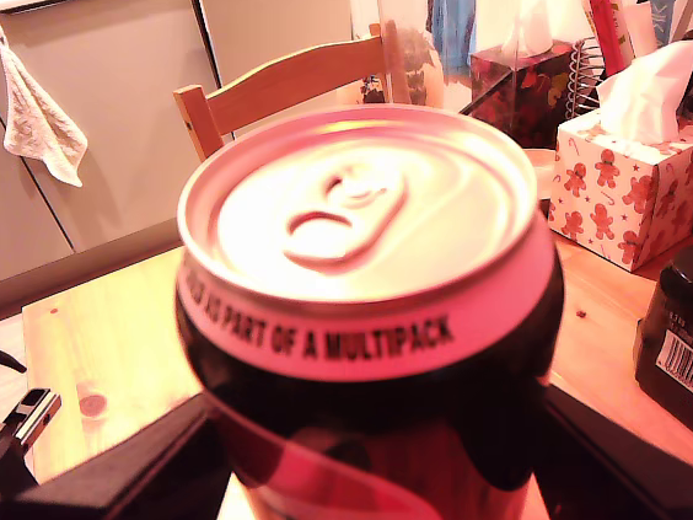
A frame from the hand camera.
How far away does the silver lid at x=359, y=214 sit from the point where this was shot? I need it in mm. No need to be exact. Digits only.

82

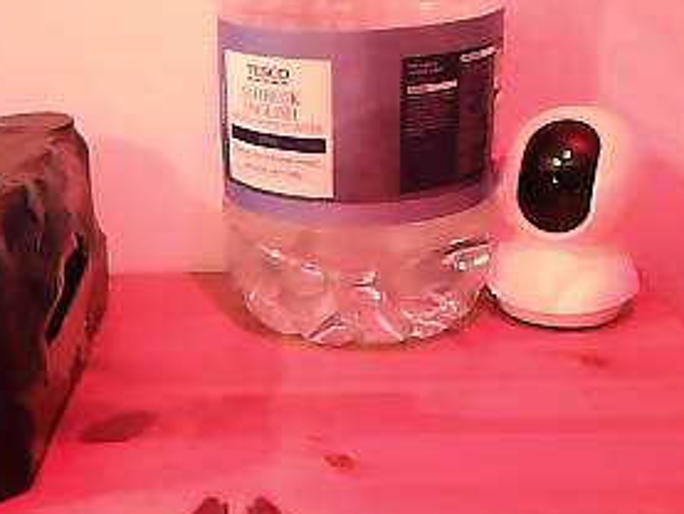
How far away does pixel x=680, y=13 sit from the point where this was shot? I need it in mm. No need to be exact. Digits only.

689

